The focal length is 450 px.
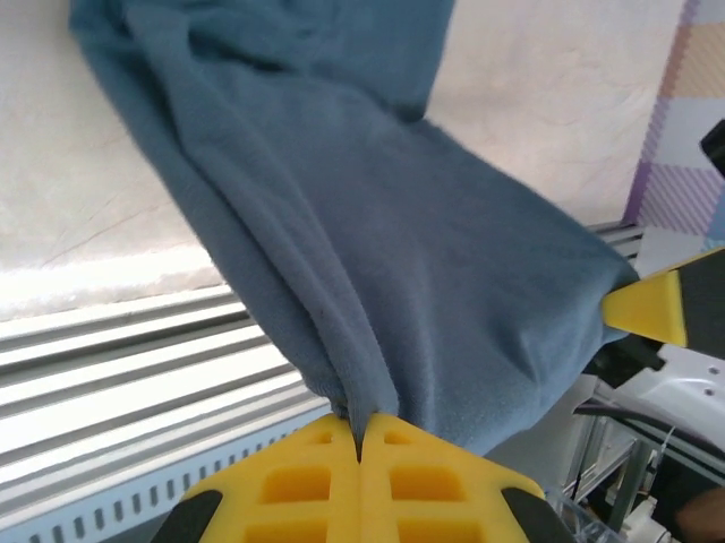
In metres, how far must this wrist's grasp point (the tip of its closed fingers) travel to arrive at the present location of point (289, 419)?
0.278

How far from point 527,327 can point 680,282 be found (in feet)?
0.239

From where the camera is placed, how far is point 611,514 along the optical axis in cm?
113.0

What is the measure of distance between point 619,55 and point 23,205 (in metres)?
0.542

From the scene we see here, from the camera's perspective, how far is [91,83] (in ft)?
0.681

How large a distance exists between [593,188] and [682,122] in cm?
20.3

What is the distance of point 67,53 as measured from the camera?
19.9cm

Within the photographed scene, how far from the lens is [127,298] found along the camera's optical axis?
25.0cm

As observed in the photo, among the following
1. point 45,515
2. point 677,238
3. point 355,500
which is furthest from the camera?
point 677,238

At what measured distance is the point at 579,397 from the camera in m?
0.696

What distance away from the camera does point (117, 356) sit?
0.842ft

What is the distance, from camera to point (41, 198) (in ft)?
0.692

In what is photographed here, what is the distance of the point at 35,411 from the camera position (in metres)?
0.239

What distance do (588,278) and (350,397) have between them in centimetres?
17.7

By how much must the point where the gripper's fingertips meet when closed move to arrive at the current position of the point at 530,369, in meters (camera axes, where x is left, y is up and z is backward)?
(-0.069, -0.003, -0.084)

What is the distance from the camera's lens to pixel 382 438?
7.9cm

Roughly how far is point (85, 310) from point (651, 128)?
2.323 ft

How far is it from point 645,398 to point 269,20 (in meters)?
0.396

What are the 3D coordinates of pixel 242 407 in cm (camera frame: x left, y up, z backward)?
(8.2, -9.8, -32.2)

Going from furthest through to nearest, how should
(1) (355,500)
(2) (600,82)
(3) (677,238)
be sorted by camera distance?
1. (3) (677,238)
2. (2) (600,82)
3. (1) (355,500)

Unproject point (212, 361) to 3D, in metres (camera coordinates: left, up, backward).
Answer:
(0.095, -0.059, -0.295)

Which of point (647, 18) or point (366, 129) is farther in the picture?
point (647, 18)

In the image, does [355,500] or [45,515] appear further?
[45,515]

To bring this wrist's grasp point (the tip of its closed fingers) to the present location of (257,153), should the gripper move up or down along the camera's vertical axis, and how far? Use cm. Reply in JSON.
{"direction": "up", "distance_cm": 8.1}

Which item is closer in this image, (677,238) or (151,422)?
(151,422)

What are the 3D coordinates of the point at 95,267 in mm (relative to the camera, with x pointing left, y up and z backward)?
(138, 3, -235)

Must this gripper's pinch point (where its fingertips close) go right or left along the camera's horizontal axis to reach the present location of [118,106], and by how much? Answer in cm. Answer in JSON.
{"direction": "left", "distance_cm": 10.1}
